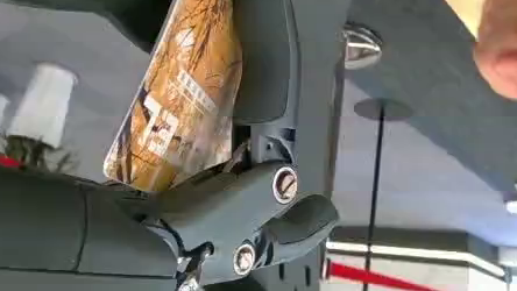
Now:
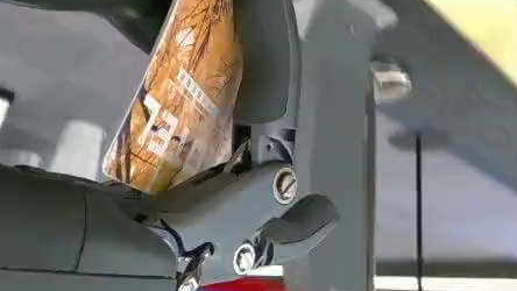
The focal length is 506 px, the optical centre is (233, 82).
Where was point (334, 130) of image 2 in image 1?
[303, 89]
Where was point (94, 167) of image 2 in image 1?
[63, 112]
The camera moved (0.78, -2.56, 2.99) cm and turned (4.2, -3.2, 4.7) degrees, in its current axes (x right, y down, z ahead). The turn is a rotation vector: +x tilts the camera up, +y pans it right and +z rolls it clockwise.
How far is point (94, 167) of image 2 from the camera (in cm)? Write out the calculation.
In image 1: (63, 112)
Lens distortion: small
Without the rotation = (63, 112) rotated by (-4.2, 3.2, -4.7) degrees = (97, 161)
Disparity in y = 161 - 167 = -6 px, too small to triangulate
Estimated depth ≈ 276.9 cm
